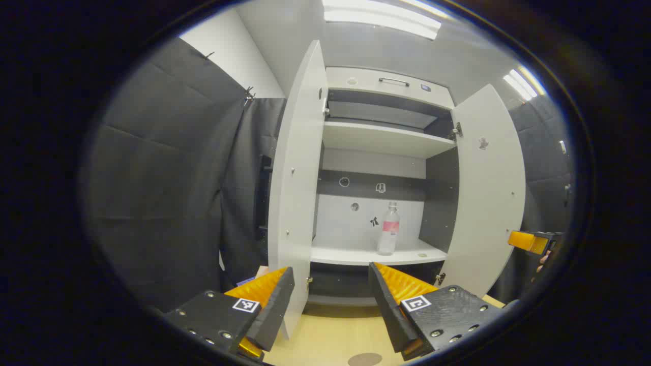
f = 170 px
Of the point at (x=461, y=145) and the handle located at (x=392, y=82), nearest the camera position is the point at (x=461, y=145).
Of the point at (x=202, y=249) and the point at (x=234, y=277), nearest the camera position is the point at (x=202, y=249).
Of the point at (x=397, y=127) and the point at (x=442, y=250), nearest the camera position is the point at (x=442, y=250).
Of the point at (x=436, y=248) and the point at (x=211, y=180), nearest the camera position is the point at (x=436, y=248).
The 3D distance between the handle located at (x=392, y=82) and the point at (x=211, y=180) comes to 110.1cm.
